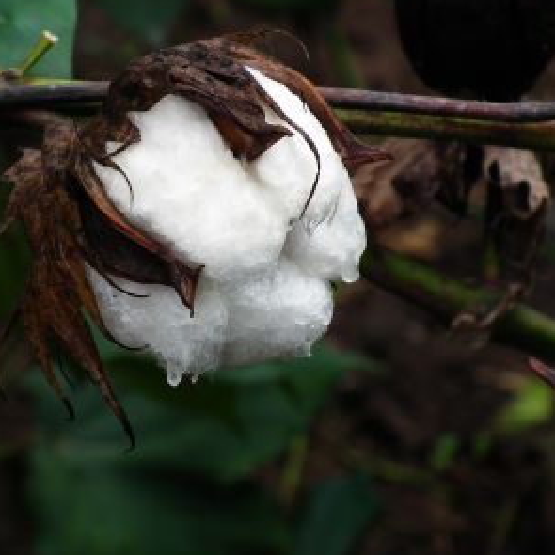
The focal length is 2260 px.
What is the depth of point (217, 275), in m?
0.347
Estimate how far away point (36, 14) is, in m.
0.424
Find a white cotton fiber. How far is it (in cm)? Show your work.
Location: (232, 237)
Opposite edges: (221, 365), (251, 68)
Apparent size = √((251 − 221)² + (365 − 68)²) = 299 px
True size ≈ 4.7 cm
Distance from the camera = focal length × true size ÷ apparent size = 2260 × 4.7 ÷ 299 = 35.5 cm
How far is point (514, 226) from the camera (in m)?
0.439
